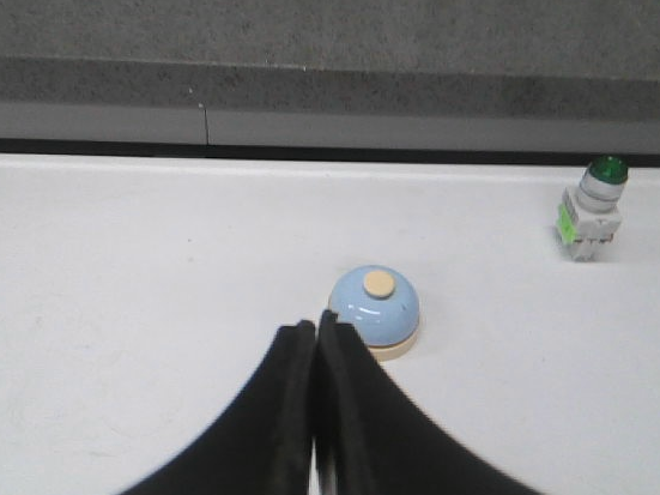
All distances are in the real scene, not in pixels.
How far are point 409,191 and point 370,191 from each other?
0.033 metres

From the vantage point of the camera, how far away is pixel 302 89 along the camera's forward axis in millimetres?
453

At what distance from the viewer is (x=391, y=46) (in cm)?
46.8

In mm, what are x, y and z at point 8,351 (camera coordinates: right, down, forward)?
(-201, 65, 368)

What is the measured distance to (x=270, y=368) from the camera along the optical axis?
102 millimetres

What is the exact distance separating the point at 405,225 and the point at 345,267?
0.067 metres

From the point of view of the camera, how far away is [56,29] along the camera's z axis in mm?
454

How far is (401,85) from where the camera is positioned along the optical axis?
0.452 m

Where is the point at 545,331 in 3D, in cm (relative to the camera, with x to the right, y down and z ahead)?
(14.7, 5.7, 40.8)

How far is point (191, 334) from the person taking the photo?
38.7cm

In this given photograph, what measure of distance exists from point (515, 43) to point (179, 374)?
366 millimetres

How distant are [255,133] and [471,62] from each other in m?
0.184

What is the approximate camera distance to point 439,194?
1.626 feet

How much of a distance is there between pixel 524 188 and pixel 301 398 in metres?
0.454

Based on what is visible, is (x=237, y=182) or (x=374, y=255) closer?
(x=374, y=255)

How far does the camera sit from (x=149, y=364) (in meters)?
0.370

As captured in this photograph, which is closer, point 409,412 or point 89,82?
point 409,412

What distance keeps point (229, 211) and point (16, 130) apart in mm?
197

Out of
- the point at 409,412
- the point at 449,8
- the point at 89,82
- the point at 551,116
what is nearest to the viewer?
the point at 409,412

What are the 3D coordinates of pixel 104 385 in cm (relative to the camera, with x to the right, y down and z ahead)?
(-13.7, 8.3, 35.8)

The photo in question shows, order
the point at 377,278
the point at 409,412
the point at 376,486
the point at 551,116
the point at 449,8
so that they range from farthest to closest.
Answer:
the point at 449,8, the point at 551,116, the point at 377,278, the point at 409,412, the point at 376,486

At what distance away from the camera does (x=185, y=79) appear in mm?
443

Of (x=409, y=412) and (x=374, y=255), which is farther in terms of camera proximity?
(x=374, y=255)
